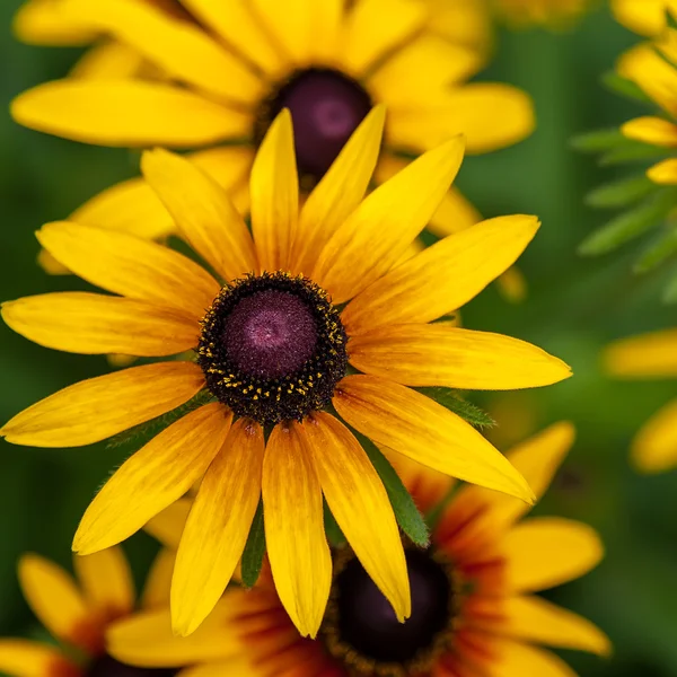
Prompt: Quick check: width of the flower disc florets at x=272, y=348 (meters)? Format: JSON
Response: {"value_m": 0.019}

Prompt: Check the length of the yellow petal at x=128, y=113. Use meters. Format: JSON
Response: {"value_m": 0.037}

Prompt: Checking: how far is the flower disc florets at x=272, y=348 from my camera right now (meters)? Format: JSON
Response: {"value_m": 0.229}

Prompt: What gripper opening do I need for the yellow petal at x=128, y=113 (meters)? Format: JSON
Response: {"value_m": 0.010}

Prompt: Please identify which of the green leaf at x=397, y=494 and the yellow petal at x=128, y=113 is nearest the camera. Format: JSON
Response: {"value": "green leaf"}

